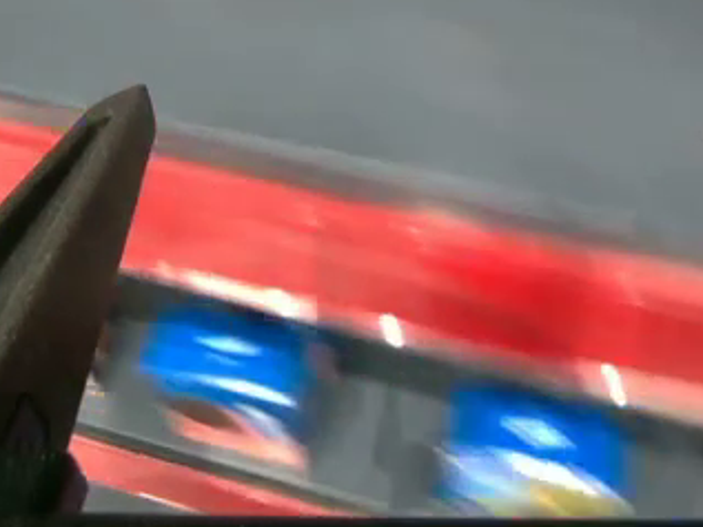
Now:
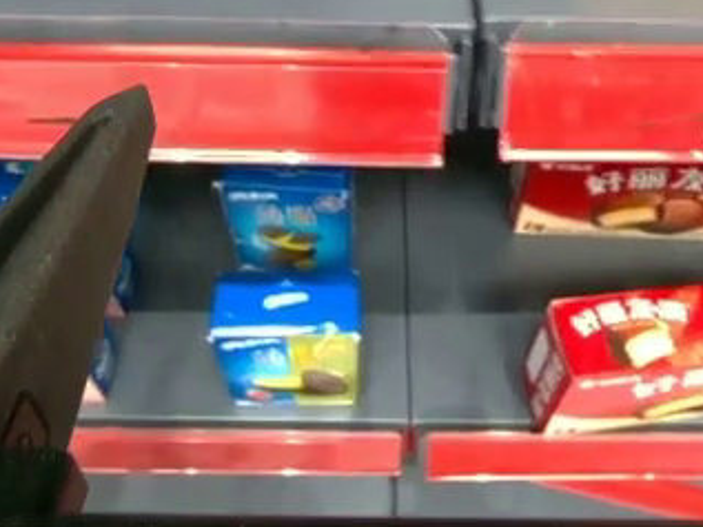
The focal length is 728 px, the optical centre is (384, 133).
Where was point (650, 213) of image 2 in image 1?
out of view
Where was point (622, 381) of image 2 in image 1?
out of view
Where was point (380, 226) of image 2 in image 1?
hidden
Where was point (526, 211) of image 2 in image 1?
out of view
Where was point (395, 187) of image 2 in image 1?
hidden
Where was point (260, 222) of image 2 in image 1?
hidden
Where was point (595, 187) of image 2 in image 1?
out of view
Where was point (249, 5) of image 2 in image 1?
out of view
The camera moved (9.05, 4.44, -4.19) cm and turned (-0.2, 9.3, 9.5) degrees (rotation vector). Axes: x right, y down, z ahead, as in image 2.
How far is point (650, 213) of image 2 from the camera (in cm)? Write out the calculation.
Match in image 1: out of view, so can't triangulate
Depth ≈ 56.2 cm
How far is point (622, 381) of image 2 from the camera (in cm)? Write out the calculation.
Match in image 1: out of view, so can't triangulate
Depth ≈ 43.3 cm
